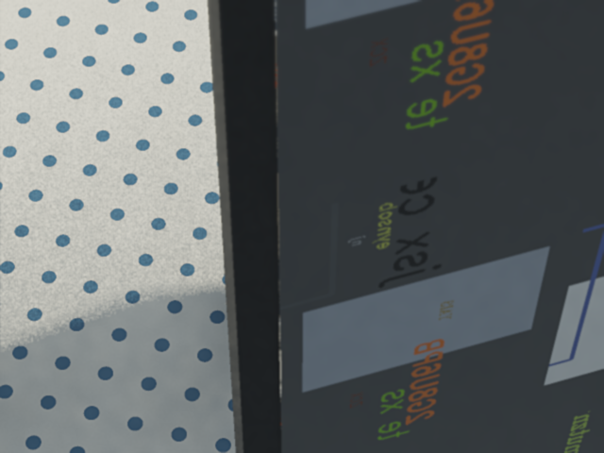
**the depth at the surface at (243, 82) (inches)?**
12.4 in

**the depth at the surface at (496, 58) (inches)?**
13.0 in

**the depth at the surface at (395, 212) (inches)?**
14.4 in

